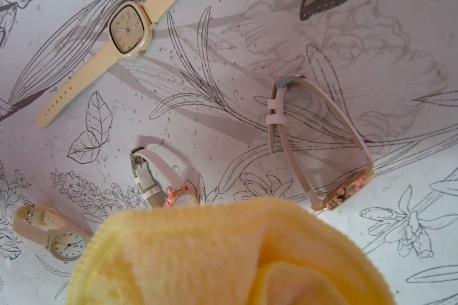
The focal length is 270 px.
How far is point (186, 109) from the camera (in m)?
0.199
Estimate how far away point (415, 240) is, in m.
0.155
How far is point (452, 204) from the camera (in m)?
0.146
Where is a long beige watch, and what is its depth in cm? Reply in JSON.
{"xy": [46, 233], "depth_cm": 23.6}
